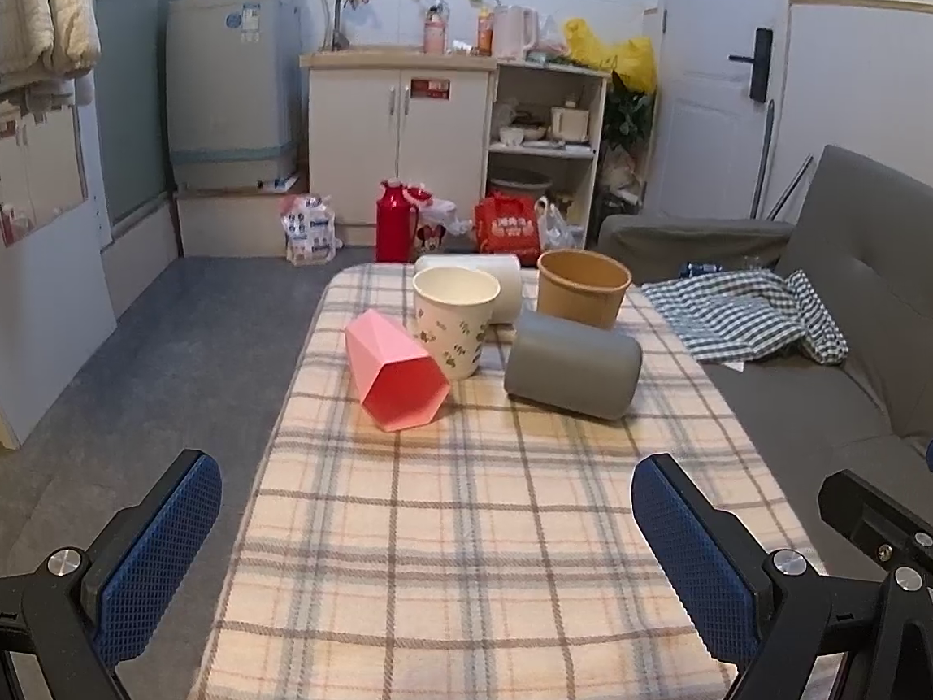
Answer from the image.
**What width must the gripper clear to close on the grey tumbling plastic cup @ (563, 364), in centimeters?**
Something like 7cm.

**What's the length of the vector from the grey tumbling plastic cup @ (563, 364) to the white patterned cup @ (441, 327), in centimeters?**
Best guess: 10cm.

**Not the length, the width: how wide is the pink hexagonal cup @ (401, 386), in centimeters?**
Maybe 6cm.

